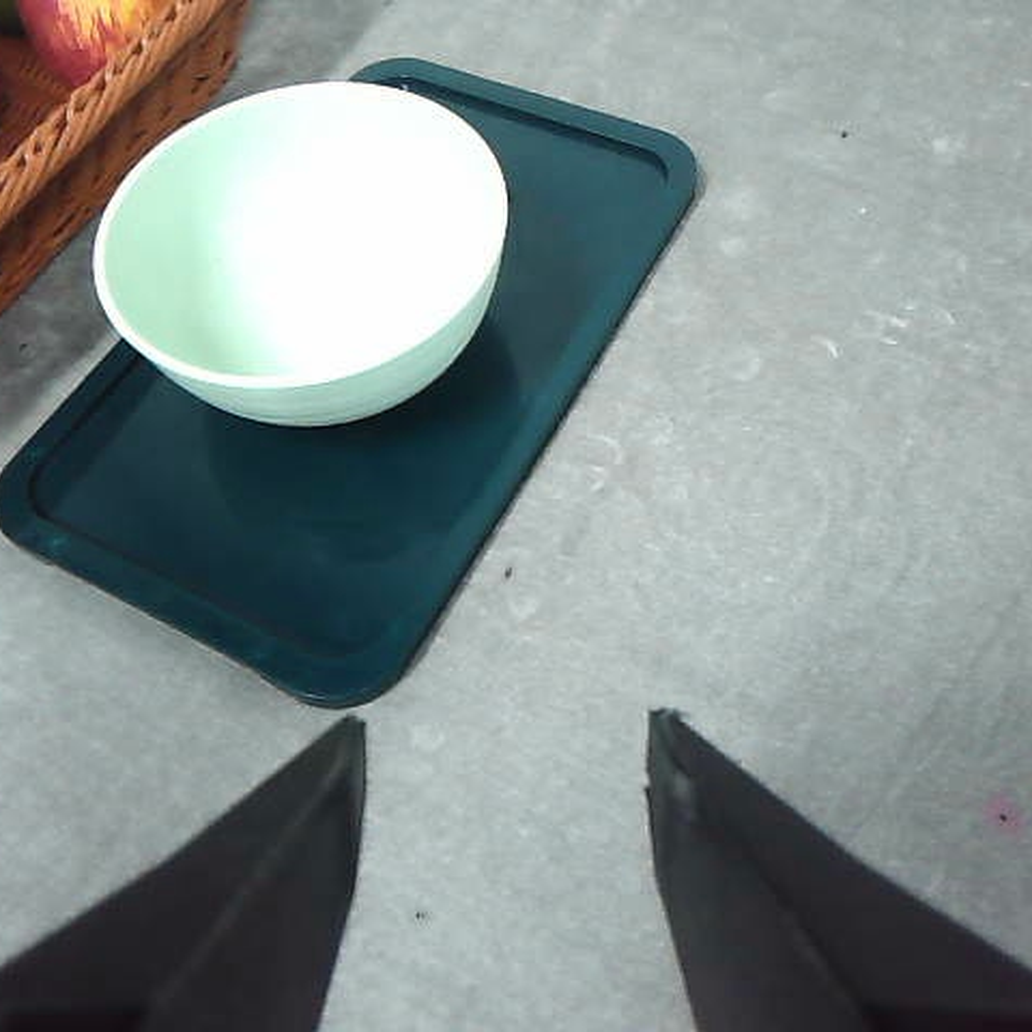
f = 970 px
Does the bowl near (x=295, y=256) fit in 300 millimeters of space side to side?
yes
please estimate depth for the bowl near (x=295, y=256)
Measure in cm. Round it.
36 centimeters
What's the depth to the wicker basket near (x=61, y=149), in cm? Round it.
34 centimeters
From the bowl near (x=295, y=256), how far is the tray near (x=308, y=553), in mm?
118 millimeters
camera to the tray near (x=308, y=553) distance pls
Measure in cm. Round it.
32 centimeters
